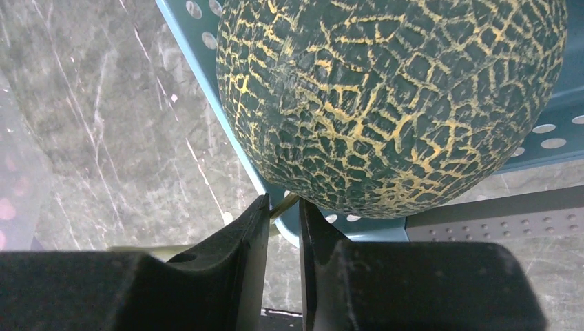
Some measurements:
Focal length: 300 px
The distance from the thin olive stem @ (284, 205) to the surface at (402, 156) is 7.5 centimetres.
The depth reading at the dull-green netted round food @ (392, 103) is 7.1 centimetres.
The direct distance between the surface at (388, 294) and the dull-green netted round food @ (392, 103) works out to 5.1 centimetres.
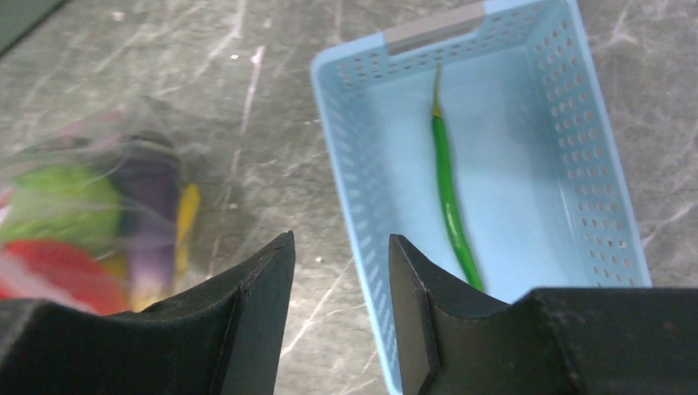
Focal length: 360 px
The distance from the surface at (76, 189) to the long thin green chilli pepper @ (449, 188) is 30.5 centimetres.
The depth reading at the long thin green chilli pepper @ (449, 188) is 34.4 centimetres.
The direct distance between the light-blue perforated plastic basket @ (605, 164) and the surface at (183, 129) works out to 40.6 centimetres.
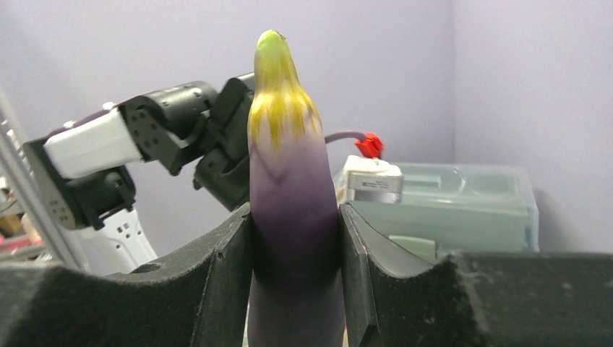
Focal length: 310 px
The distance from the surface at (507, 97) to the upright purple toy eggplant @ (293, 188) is 74.1 centimetres.
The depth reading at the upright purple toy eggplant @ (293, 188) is 11.7 centimetres.
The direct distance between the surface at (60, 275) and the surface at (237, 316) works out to 8.1 centimetres.
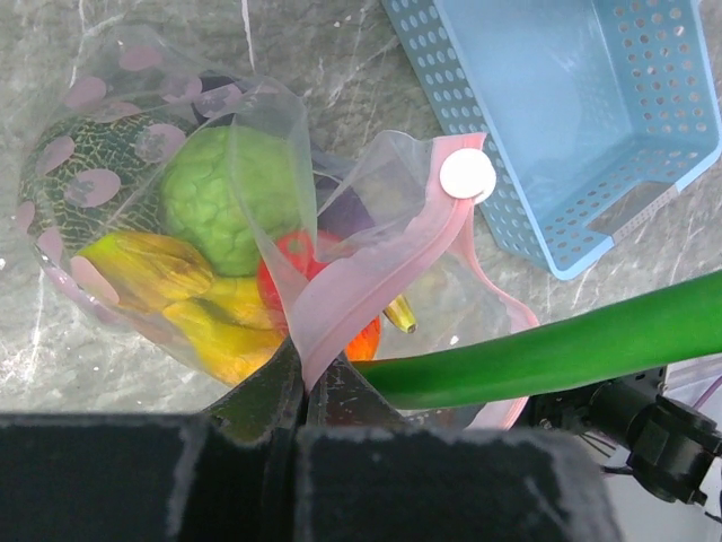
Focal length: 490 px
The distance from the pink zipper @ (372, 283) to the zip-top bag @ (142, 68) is 29.1 centimetres.
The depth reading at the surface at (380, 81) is 40.0 centimetres.
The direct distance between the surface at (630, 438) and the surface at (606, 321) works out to 50.2 centimetres.
